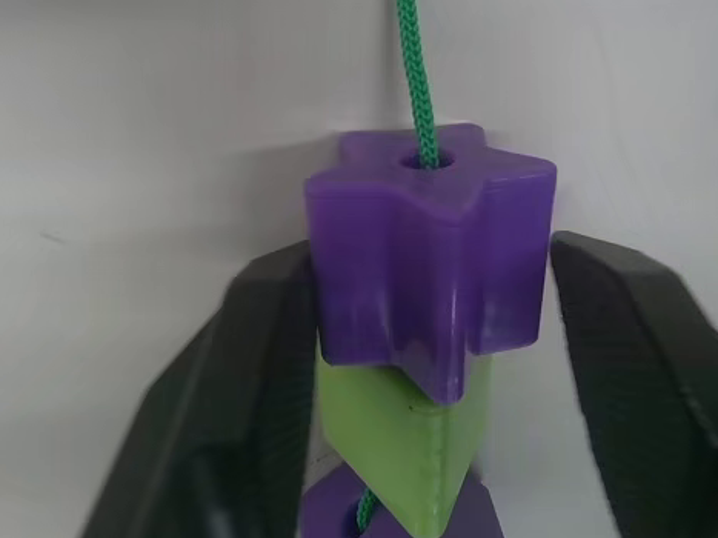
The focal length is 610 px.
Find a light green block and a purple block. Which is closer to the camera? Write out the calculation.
Light green block: pixel (406, 445), depth ≈ 9.8 cm
Purple block: pixel (431, 257), depth ≈ 7.6 cm
Compare the depths: 7.6 < 9.8
Closer: purple block
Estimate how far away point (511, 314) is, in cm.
8.9
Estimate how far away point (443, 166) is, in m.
0.089
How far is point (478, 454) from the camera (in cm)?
11.4
